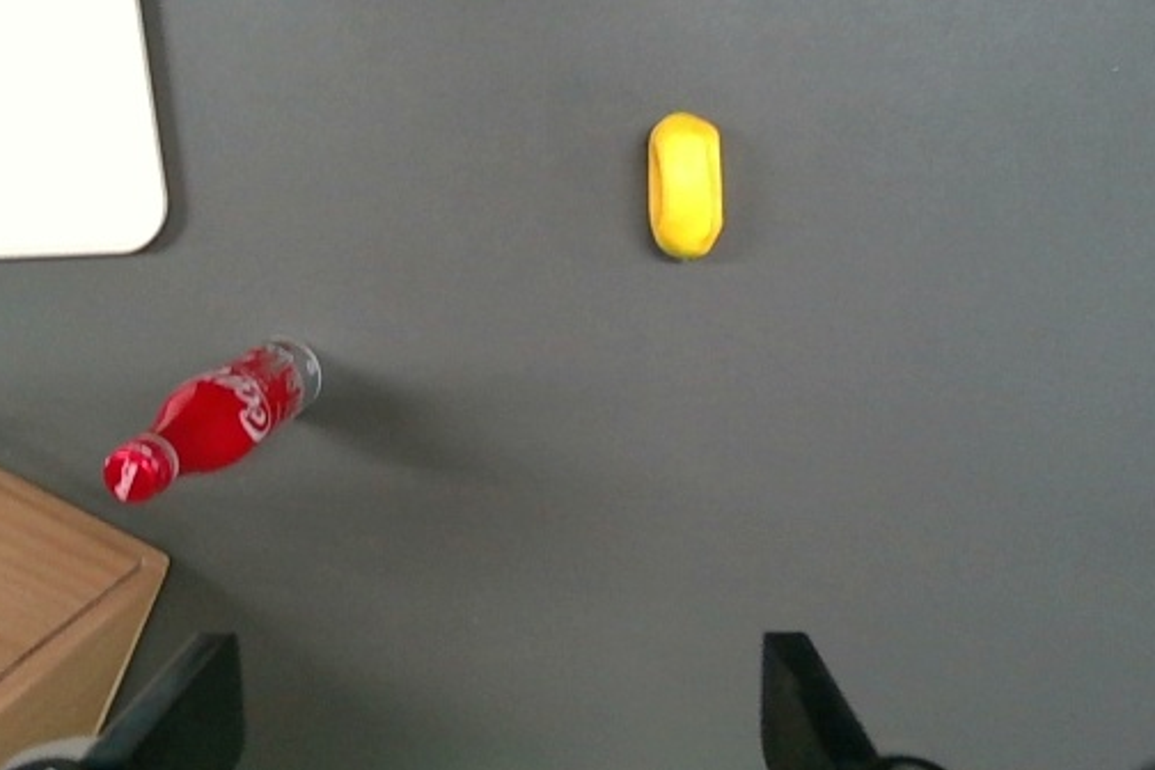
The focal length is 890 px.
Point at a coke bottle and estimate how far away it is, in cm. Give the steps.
Position in the image: (223, 413)
Opposite edges: (190, 379), (230, 461)
Apparent size = sqrt((230 - 190)**2 + (461 - 379)**2) = 91 px
Physical size ~ 5.1 cm
Depth = focal length * physical size / apparent size = 890 * 5.1 / 91 = 49.9 cm
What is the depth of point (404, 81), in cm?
54.0
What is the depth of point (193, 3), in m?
0.540
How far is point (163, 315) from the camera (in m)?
0.590
